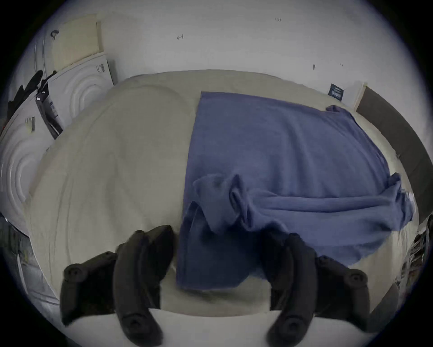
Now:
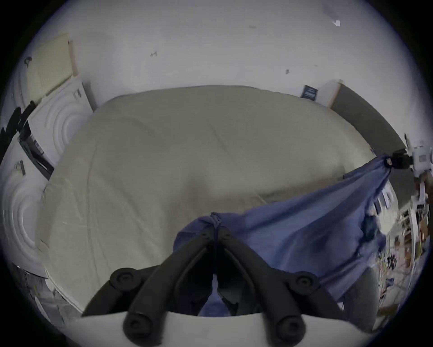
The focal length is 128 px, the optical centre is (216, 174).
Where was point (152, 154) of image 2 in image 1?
[161, 105]
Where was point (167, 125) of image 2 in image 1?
[185, 87]
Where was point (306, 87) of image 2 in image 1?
[332, 85]
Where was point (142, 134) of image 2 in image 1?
[156, 93]
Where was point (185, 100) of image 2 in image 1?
[207, 75]
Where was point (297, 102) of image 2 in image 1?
[324, 97]
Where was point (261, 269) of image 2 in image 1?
on the gripper
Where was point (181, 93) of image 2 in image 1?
[204, 72]
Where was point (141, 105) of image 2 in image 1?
[161, 78]
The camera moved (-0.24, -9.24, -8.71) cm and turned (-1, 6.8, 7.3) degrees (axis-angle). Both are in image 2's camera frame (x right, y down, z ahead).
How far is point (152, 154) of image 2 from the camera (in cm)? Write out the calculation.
In image 1: (161, 105)
Lens distortion: too large to triangulate
Estimated depth ≈ 32.1 cm
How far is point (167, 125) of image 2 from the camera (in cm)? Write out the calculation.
In image 1: (185, 87)
Lens distortion: too large to triangulate
Estimated depth ≈ 40.4 cm
